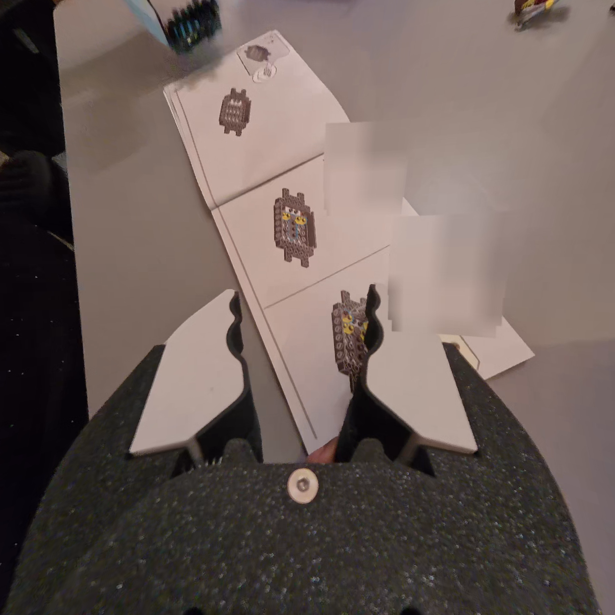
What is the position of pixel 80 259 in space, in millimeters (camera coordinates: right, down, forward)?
(-190, -40, 216)

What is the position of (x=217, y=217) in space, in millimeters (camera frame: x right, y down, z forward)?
(-70, -70, 201)

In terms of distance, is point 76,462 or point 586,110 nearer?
point 76,462

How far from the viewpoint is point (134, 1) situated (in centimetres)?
23.1

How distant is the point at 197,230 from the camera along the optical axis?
8.02 inches

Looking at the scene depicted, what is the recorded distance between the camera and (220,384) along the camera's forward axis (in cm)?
7.5

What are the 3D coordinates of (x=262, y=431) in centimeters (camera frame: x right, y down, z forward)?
(-2.6, 7.1, 14.7)

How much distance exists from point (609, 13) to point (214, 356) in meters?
0.371

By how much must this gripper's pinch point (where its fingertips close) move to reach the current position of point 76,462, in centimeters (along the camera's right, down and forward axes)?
(-5.0, 4.4, -8.7)

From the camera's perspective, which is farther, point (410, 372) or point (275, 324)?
point (275, 324)

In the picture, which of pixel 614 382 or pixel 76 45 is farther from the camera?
pixel 76 45

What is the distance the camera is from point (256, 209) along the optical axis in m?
0.197

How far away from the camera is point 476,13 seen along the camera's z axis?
0.223m

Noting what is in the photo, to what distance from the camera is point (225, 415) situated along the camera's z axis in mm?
67

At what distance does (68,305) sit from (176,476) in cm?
23.4

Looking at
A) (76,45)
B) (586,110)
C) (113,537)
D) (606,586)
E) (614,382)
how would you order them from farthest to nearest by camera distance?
1. (76,45)
2. (586,110)
3. (614,382)
4. (606,586)
5. (113,537)

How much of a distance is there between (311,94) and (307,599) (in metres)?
0.299

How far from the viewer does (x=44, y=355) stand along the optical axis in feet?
0.624

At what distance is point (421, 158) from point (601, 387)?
0.560ft

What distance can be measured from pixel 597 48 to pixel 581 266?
18.2 centimetres

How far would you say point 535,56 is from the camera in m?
0.197

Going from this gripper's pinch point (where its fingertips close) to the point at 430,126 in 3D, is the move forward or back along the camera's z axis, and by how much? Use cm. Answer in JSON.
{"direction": "forward", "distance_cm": 5.1}

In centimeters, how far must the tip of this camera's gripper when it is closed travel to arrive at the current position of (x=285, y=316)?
3.0

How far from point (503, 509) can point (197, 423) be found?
68mm

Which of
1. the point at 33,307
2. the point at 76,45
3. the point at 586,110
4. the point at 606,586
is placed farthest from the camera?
the point at 76,45

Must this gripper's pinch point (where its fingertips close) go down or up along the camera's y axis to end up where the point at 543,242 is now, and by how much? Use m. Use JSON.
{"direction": "up", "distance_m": 0.029}

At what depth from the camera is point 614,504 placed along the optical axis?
0.366 feet
